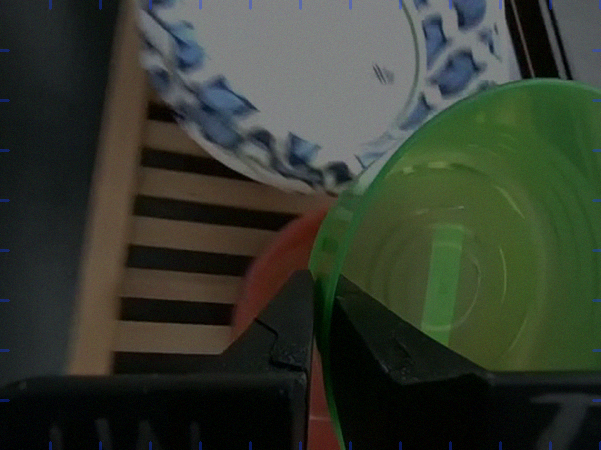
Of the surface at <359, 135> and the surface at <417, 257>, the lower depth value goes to the surface at <417, 257>.
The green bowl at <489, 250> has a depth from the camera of 14.5 centimetres.
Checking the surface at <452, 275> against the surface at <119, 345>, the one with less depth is the surface at <452, 275>.
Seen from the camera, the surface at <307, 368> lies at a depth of 6.2 centimetres.
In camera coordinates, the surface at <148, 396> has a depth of 3.4 centimetres.
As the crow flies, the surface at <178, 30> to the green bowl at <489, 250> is 15.1 centimetres.
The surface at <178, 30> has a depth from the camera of 16.9 centimetres.
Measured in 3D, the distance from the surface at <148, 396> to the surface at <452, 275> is 12.8 centimetres.
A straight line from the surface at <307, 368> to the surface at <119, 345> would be 15.7 centimetres long.
